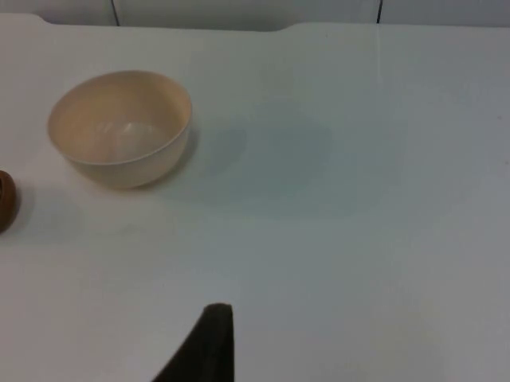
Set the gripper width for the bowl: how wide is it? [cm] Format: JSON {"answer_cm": 13.9}
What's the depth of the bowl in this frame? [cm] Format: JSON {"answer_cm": 56.8}
